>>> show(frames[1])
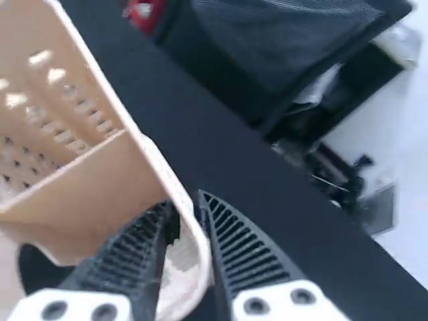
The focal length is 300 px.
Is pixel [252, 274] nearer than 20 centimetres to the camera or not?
yes

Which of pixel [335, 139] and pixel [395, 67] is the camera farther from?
pixel [335, 139]

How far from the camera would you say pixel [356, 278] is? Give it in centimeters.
38.2

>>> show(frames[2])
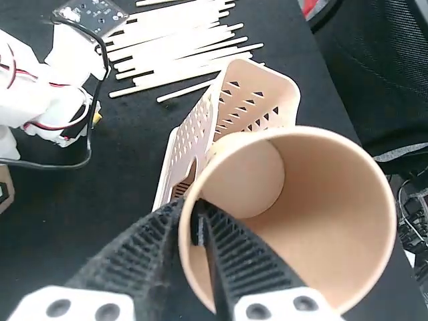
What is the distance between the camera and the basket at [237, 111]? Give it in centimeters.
30.2

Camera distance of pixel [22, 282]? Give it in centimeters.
28.5

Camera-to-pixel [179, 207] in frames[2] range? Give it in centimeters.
12.4

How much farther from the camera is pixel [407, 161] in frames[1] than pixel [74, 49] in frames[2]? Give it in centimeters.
114.8

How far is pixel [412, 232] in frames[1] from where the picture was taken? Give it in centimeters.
101.8

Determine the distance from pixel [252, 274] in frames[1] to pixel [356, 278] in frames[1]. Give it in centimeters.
35.8

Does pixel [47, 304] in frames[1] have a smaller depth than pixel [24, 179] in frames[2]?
yes

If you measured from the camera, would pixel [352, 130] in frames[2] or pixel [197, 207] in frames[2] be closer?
pixel [197, 207] in frames[2]

